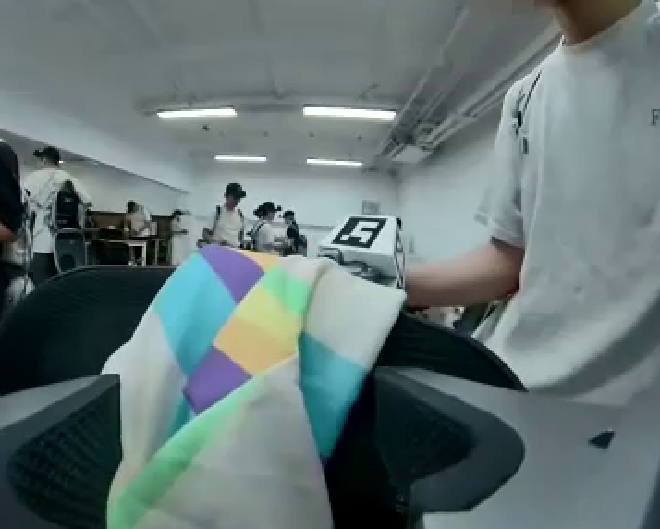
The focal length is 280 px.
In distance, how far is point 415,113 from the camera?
13.717 ft

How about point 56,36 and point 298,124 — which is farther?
point 298,124

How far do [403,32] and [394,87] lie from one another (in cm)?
123.6

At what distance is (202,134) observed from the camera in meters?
4.818

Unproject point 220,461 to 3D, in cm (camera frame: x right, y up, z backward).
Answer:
(-3.6, -7.5, -8.9)

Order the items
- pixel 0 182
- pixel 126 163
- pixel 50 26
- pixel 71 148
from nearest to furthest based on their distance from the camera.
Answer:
pixel 0 182 → pixel 50 26 → pixel 71 148 → pixel 126 163

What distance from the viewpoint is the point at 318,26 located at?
8.523ft

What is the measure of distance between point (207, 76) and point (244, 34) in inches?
44.82

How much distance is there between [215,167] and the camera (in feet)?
17.162

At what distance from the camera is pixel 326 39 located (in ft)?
9.275

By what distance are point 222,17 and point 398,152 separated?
3616 millimetres

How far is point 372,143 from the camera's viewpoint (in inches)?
216.43

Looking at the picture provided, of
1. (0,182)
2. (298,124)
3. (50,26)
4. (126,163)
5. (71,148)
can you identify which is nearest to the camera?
(0,182)

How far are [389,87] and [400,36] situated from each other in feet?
3.822

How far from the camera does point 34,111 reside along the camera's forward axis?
1.863m

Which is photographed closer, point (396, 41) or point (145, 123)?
point (396, 41)

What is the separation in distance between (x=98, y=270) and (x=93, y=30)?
164.90 inches

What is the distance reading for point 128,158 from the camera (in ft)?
12.379

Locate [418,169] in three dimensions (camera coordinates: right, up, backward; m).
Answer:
(1.758, 1.787, -5.326)

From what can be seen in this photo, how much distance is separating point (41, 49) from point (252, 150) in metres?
3.983

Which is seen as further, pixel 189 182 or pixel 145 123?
pixel 189 182

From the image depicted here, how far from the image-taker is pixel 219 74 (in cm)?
337.1

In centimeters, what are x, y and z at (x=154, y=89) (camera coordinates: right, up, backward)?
(-273.6, 291.7, -344.6)
